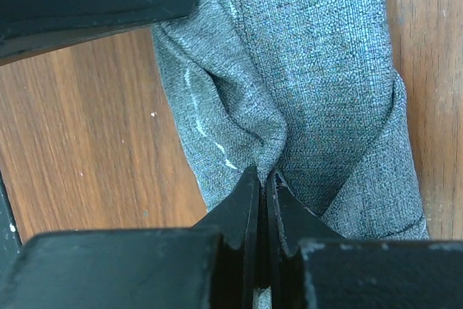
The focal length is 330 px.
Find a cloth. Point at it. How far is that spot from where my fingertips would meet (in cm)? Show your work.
Where the fingertips would meet: pixel (263, 174), depth ≈ 14.9 cm
Cloth: pixel (279, 76), depth ≈ 13.4 cm
Ahead = object depth - fingertip depth = 13.4 - 14.9 = -1.5 cm
Right of the fingertips ≈ 0.7 cm
Down from the fingertips ≈ -4.2 cm
Total distance = √(ahead² + right² + down²) = √((-1.5)² + 0.7² + (-4.2)²) = 4.5 cm
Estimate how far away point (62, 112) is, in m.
0.20
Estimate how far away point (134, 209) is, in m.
0.20
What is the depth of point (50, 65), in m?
0.20
